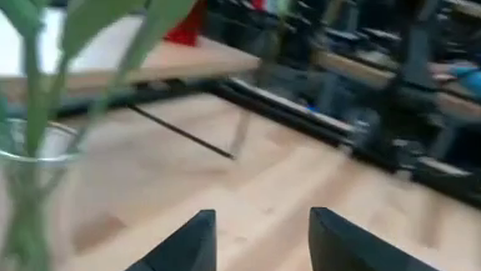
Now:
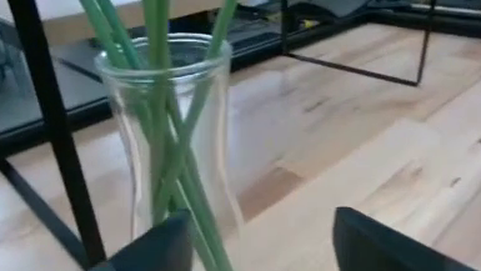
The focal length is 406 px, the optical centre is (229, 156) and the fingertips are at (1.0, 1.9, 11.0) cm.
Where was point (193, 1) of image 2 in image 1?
[72, 83]
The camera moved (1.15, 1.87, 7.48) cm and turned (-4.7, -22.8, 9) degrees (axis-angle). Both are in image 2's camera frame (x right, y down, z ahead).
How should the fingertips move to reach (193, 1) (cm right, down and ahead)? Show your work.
Same point in image 1: (72, 83)
Lens distortion: small
With the camera's turn undone = (72, 83) rotated by (4.7, 22.8, -9) degrees = (228, 66)
Shift in y = 66 − 1 = 65 px
Pixels from centre = 66 − 156 = -90 px
Depth = (focal length × move down − pixels from centre × move ahead) / shift = (406 × 1.87 − (-90) × 7.48) / 65 = (759.22 − (-673.2)) / 65 = 1432.42 / 65 = 22.0 cm
Right of the camera = (x − centre x) × depth / focal length = (193 − 229) × 22.0 / 406 = -2.0 cm
Down from the camera = (y − centre y) × depth / focal length = (1 − 156) × 22.0 / 406 = -8.4 cm
From the fingertips = (right, down, depth) − fingertips = (-2.0, -8.4, 22.0) − (1.0, 1.9, 11.0) = (-3.0, -10.3, 11.0) cm
Between the fingers? no
